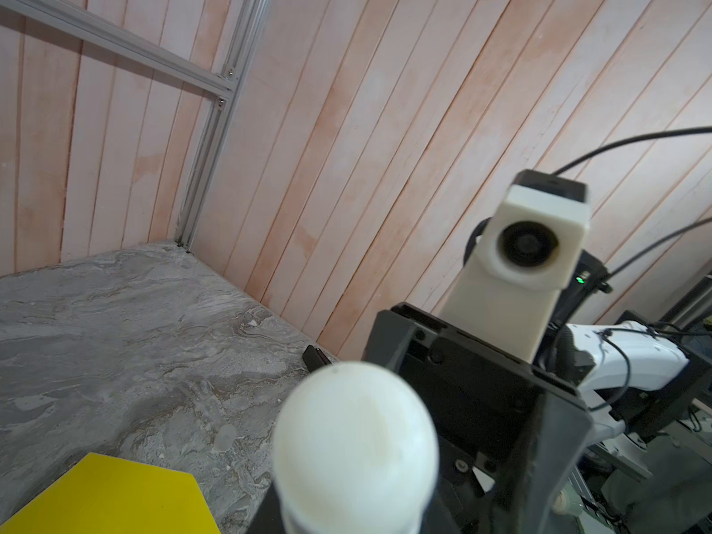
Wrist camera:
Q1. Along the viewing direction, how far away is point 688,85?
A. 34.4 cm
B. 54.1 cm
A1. B. 54.1 cm

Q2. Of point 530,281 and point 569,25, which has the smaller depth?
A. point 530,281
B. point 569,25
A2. A. point 530,281

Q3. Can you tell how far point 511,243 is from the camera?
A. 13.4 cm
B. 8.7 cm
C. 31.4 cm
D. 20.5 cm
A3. A. 13.4 cm

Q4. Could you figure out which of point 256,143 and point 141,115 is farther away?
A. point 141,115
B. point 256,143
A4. B. point 256,143

